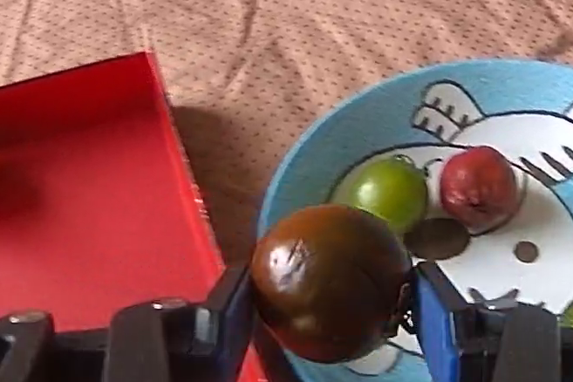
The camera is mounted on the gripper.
(1) Always grabbing the leftmost remaining item in view, which of the dark brown tomato at (x=330, y=284) or the red fruit at (x=481, y=184) gets picked second?
Options: the red fruit | the dark brown tomato
Solution: the red fruit
(2) Dragging both straight at the camera, does the red fruit at (x=481, y=184) reach it before the dark brown tomato at (x=330, y=284)?
Options: no | yes
Solution: no
(3) To touch the dark brown tomato at (x=330, y=284), would the camera have to travel farther than the red fruit at (x=481, y=184) is from it?
Options: yes | no
Solution: no
(4) When swapping the dark brown tomato at (x=330, y=284) and the red fruit at (x=481, y=184), which object travels toward the left of the frame: the red fruit at (x=481, y=184) or the dark brown tomato at (x=330, y=284)?
Options: the red fruit | the dark brown tomato
Solution: the red fruit
